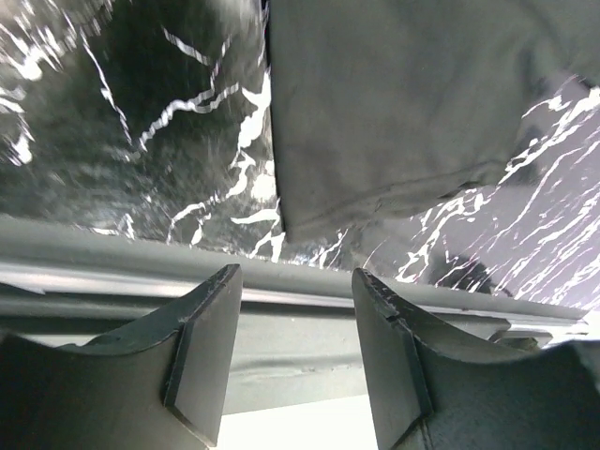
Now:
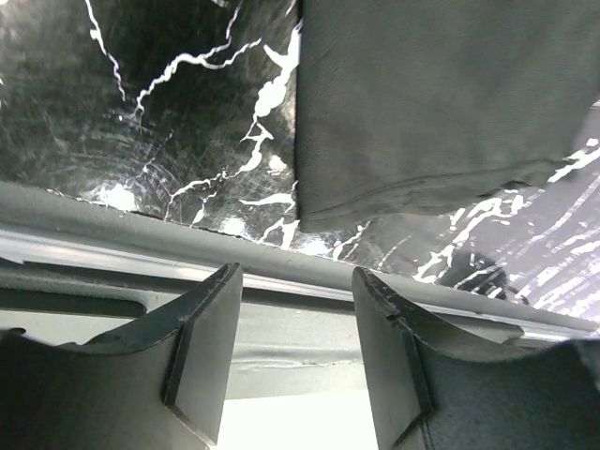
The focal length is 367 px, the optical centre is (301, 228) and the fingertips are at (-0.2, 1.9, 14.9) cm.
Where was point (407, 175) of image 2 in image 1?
[375, 185]
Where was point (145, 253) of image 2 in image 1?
[150, 276]
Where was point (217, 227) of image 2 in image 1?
[214, 245]
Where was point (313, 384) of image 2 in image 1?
[312, 392]
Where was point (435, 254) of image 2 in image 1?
[412, 254]
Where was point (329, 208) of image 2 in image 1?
[310, 219]
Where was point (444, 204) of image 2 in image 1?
[412, 207]
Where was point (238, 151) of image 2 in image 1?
[227, 177]
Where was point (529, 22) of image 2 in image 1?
[456, 52]
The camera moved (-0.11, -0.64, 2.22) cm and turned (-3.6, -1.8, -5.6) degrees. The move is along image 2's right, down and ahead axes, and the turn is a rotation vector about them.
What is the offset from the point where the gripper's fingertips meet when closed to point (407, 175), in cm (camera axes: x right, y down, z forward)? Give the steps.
In image 1: (375, 185)
Lens distortion: small
With the camera's turn undone = (375, 185) rotated by (3.6, 1.8, 5.6) degrees = (393, 169)
Shift in x = 393 - 407 = -14 px
Pixels from centre = 393 - 301 = 92 px
Depth = (focal length × move right - pixels from centre × move ahead) / shift = (367 × (-0.11) - 92 × 2.22) / (-14) = (-40.37 - 204.24) / (-14) = -244.61 / (-14) = 17.5 cm
Right of the camera = (x - centre x) × depth / focal length = (407 - 301) × 17.5 / 367 = 5.1 cm
Down from the camera = (y - centre y) × depth / focal length = (175 - 228) × 17.5 / 367 = -2.5 cm
From the fingertips = (right, down, depth) - fingertips = (5.1, -2.5, 17.5) - (-0.2, 1.9, 14.9) = (5.3, -4.4, 2.6) cm
Would the fingertips close on that exact spot? no
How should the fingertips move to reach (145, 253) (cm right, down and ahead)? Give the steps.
In image 1: (150, 276)
Lens distortion: small
With the camera's turn undone = (150, 276) rotated by (3.6, 1.8, 5.6) degrees = (161, 238)
Shift in x = 161 - 145 = 16 px
Pixels from centre = 161 - 301 = -140 px
Depth = (focal length × move right - pixels from centre × move ahead) / shift = (367 × (-0.11) - (-140) × 2.22) / 16 = (-40.37 - (-310.8)) / 16 = 270.43 / 16 = 16.9 cm
Right of the camera = (x - centre x) × depth / focal length = (145 - 301) × 16.9 / 367 = -7.2 cm
Down from the camera = (y - centre y) × depth / focal length = (253 - 228) × 16.9 / 367 = 1.2 cm
From the fingertips = (right, down, depth) - fingertips = (-7.2, 1.2, 16.9) - (-0.2, 1.9, 14.9) = (-7.0, -0.7, 2.0) cm
Would the fingertips close on that exact spot? no
